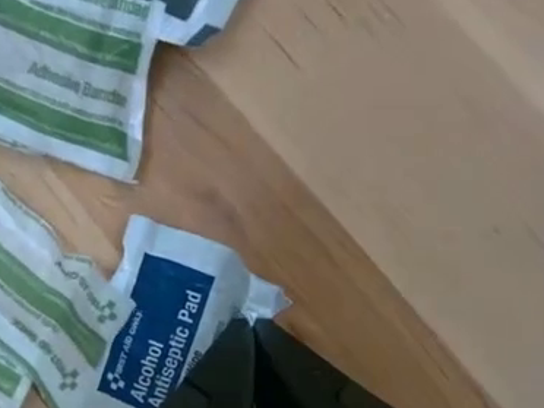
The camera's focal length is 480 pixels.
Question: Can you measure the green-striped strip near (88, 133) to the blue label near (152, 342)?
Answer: about 5.3cm

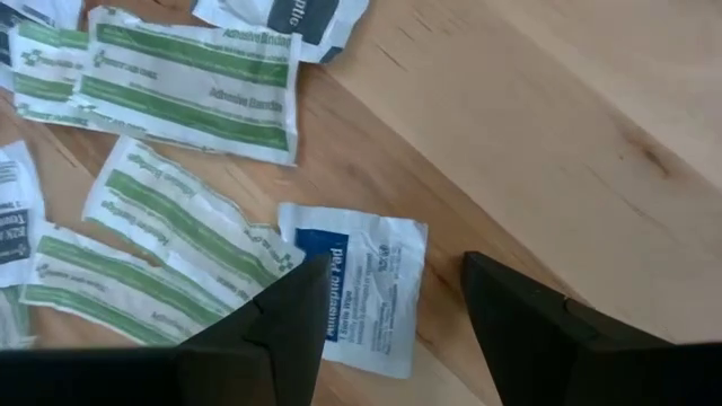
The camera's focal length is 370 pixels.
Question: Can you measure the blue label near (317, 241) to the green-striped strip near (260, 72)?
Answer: about 5.7cm

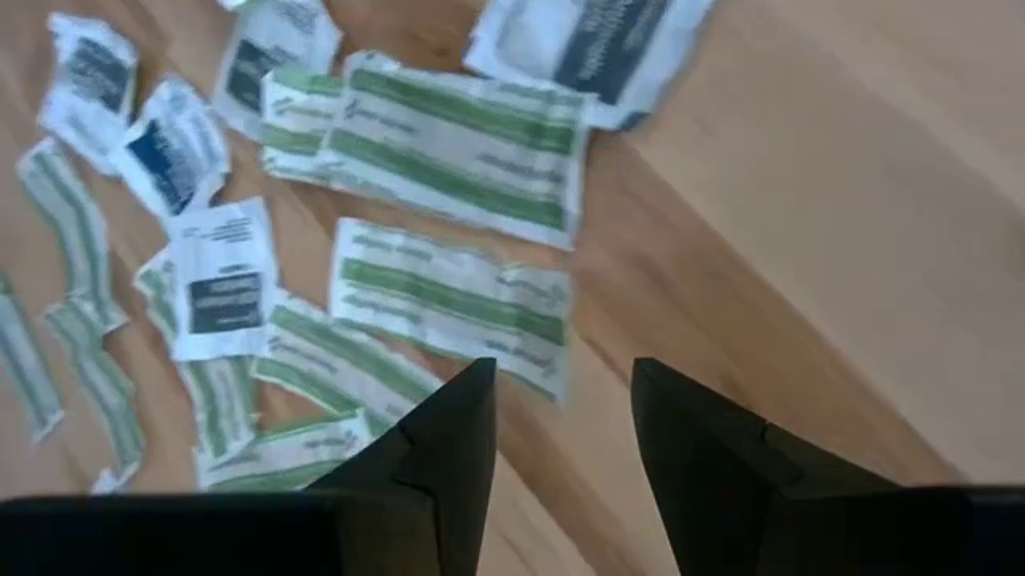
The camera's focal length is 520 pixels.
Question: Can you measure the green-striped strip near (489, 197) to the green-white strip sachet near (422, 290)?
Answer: about 3.6cm

